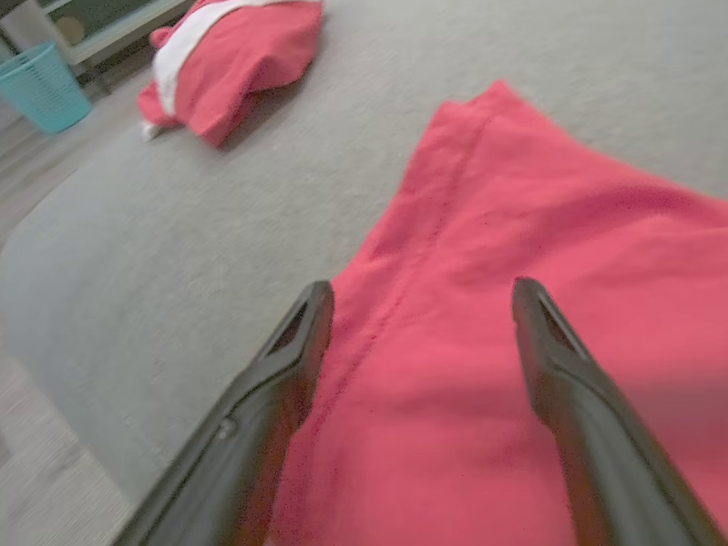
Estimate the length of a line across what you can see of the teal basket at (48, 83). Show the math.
Real span ≈ 22.4 cm
Opposite edges: (19, 112), (68, 66)
Span in pixels = sqrt((68 - 19)^2 + (112 - 66)^2) = 67 px
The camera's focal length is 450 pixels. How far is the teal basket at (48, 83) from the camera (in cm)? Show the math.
Distance = focal length * real span / span in pixels = 450 * 22.4 / 67 = 150.4 cm
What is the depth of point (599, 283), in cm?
11.6
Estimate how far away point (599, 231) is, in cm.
12.5
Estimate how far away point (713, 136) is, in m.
0.162
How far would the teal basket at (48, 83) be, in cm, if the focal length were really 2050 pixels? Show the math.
Distance = focal length * real span / span in pixels = 2050 * 22.4 / 67 = 685.4 cm
